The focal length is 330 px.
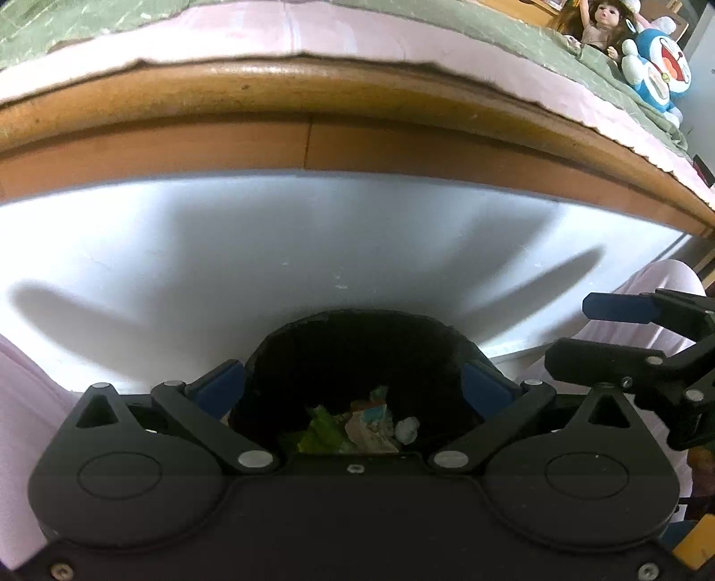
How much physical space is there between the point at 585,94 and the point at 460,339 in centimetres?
28.0

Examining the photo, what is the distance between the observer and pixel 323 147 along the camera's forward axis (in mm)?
155

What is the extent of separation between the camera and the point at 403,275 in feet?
1.063

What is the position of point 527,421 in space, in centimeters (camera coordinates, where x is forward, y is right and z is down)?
(6.8, 4.1, 3.3)

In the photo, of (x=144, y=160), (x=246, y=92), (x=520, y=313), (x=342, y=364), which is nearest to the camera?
(x=246, y=92)

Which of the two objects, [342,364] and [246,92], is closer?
[246,92]

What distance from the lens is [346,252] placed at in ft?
0.892

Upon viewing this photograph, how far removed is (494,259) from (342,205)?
7.55 inches

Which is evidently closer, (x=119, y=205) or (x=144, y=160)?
(x=144, y=160)

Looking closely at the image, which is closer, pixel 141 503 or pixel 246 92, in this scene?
pixel 141 503

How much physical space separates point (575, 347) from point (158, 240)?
25.3 centimetres

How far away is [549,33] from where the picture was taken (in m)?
0.446

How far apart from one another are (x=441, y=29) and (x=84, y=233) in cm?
27.3

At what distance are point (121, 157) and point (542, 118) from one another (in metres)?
0.215

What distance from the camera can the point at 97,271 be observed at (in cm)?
21.3

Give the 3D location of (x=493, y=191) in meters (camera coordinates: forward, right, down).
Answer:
(0.236, 0.106, -0.070)

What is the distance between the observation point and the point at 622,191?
0.754 feet

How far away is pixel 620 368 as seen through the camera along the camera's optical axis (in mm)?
102

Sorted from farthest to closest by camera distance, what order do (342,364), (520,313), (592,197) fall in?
(520,313) > (342,364) > (592,197)

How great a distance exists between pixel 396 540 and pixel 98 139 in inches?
6.97

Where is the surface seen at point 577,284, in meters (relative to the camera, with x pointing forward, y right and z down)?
(0.447, 0.351, 0.001)

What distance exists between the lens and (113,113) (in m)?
0.095

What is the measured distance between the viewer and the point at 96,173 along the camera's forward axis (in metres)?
0.129
